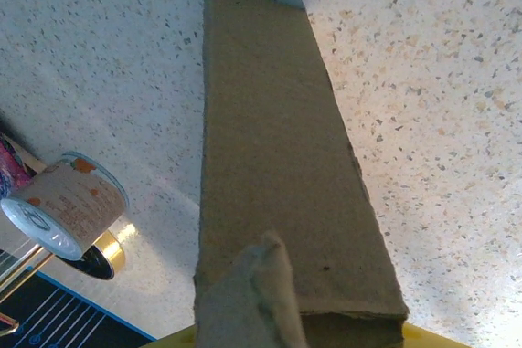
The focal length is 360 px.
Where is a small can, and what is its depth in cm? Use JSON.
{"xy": [74, 200], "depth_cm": 29.0}
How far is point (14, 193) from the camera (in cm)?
27.9
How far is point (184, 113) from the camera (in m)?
0.227
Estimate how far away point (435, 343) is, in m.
0.075
